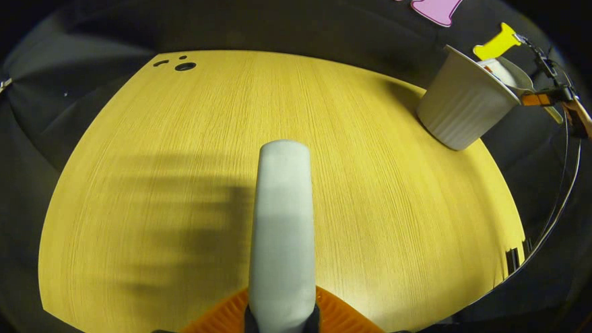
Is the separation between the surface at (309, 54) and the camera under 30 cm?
no

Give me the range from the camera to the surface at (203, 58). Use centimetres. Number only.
46.6

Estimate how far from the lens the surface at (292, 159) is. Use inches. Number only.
5.7

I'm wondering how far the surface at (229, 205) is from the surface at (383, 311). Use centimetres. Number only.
25.0

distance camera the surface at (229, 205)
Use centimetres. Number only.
24.5

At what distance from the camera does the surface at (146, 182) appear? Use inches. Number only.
9.3

